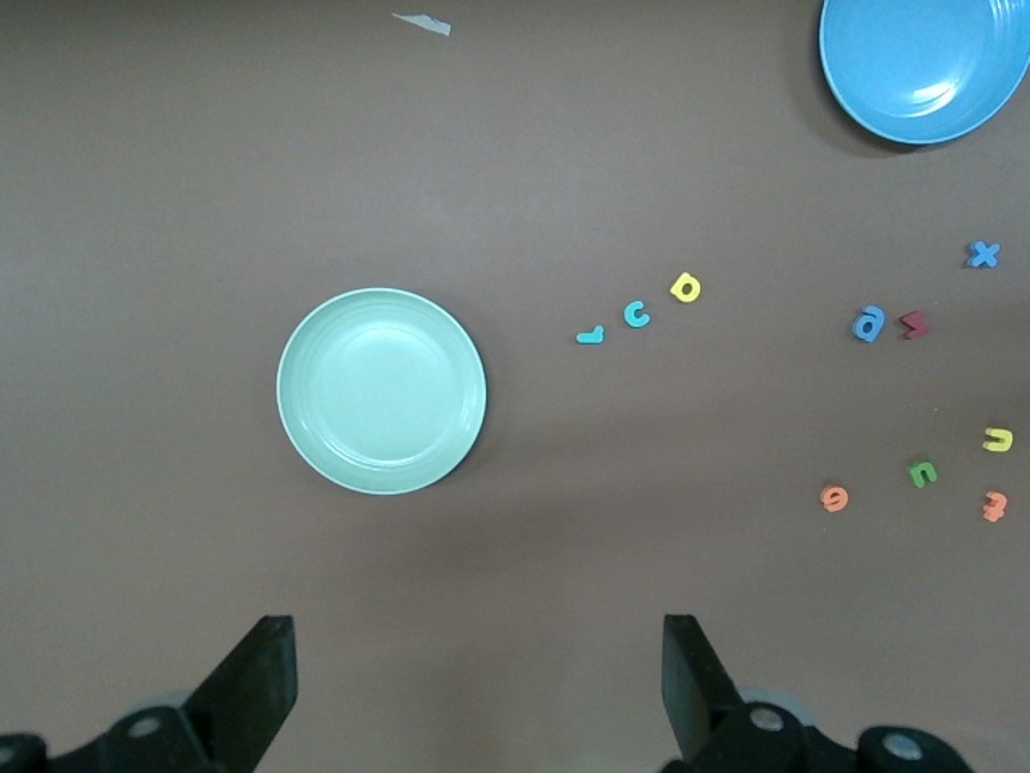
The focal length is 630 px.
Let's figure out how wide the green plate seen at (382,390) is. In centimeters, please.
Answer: ~20.1 centimeters
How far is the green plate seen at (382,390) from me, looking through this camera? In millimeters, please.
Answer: ~608 millimeters
